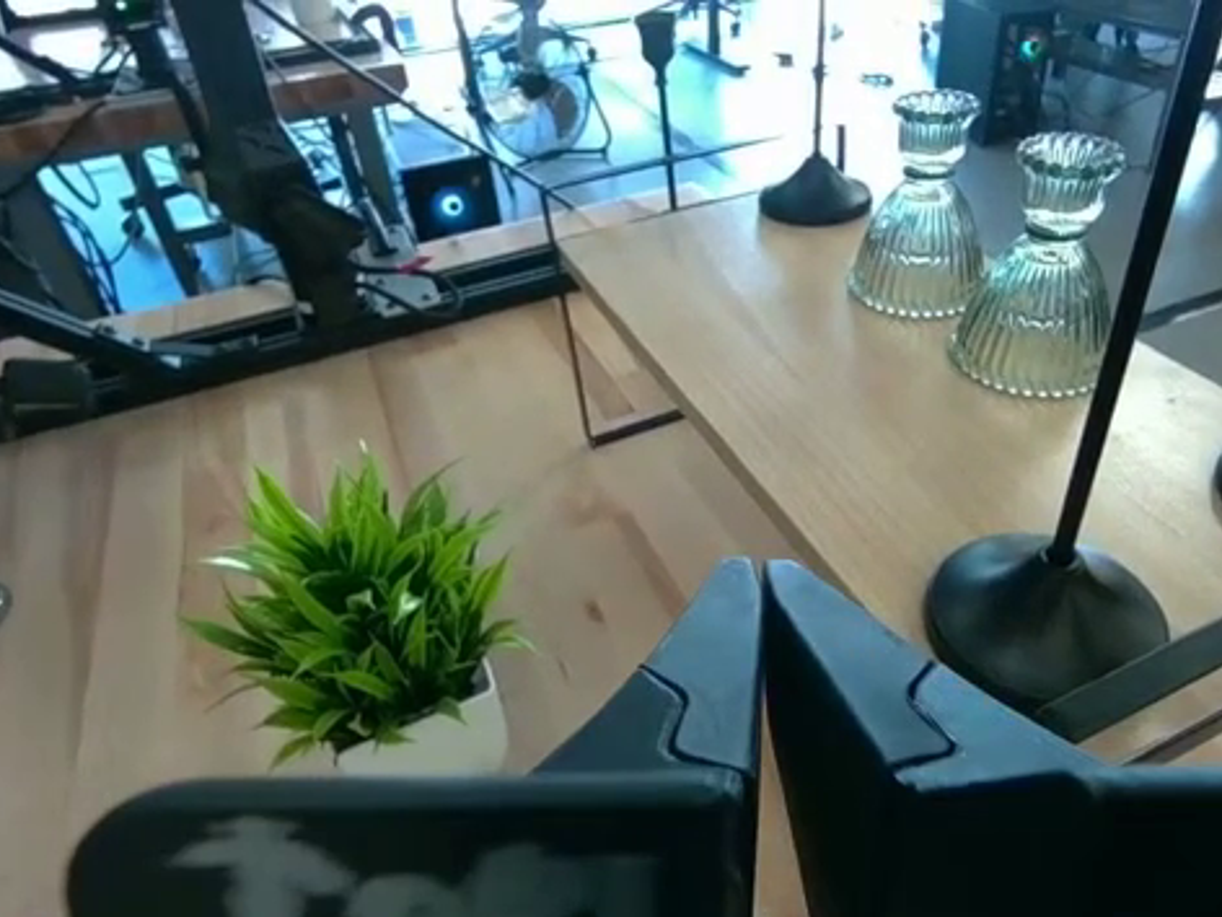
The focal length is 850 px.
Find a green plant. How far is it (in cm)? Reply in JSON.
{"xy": [363, 635], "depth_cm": 30.0}
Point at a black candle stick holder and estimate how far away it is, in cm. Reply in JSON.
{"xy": [816, 198], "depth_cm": 49.3}
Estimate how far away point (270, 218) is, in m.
0.62
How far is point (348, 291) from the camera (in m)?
0.69
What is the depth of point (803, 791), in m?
0.09
